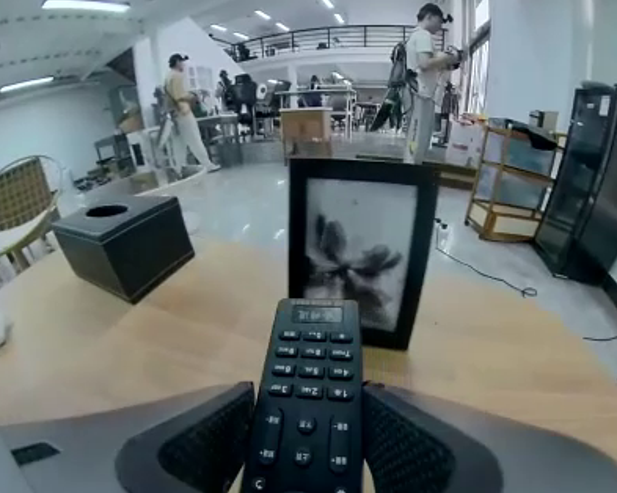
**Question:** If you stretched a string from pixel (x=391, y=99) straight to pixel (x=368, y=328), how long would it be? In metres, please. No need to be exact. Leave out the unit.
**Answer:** 2.42

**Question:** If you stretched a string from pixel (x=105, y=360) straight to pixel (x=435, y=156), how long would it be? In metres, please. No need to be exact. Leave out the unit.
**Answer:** 3.86

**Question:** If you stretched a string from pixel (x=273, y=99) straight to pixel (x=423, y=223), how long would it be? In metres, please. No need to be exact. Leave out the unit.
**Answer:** 4.33

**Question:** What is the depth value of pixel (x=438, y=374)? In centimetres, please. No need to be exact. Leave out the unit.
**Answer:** 18

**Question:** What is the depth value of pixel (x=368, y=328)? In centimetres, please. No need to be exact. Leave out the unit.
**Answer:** 21

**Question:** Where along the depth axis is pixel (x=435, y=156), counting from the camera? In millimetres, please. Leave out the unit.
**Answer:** 3125

